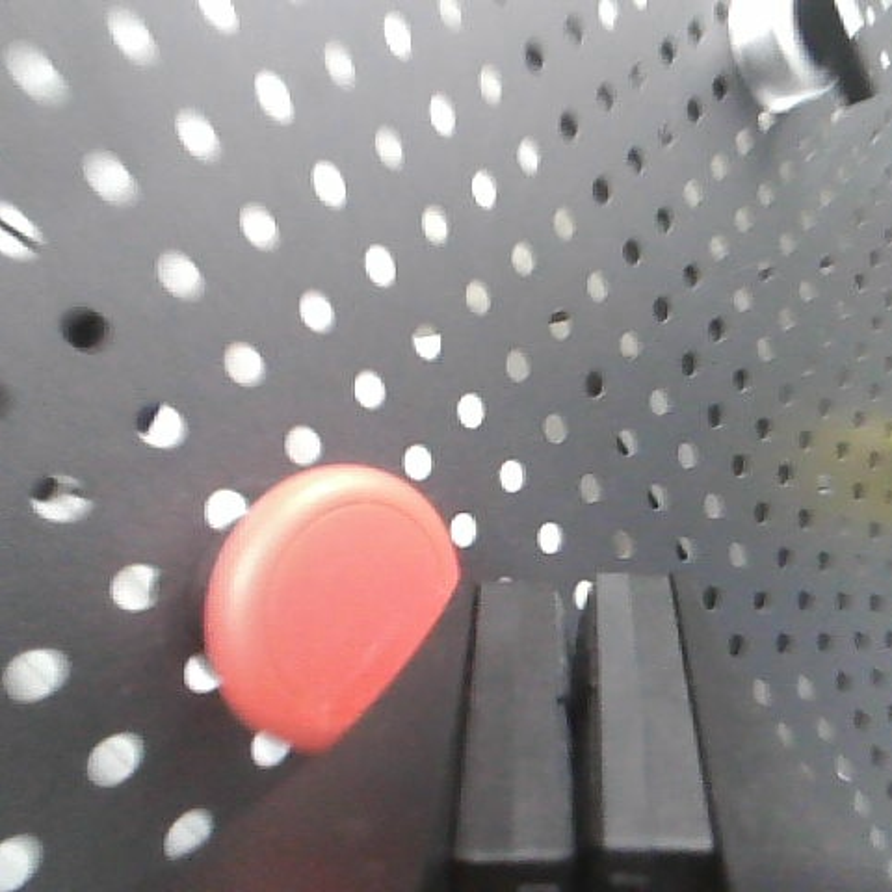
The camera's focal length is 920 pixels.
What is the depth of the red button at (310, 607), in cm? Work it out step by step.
Actual span ~ 4.1 cm
Edge pixels: (229, 707), (410, 486)
Span in the image = sqrt((410 - 229)**2 + (707 - 486)**2) = 286 px
Depth = focal length * actual span / span in the image = 920 * 4.1 / 286 = 13.2 cm
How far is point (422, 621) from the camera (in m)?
0.15
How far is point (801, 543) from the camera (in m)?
0.27
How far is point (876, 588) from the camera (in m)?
0.30
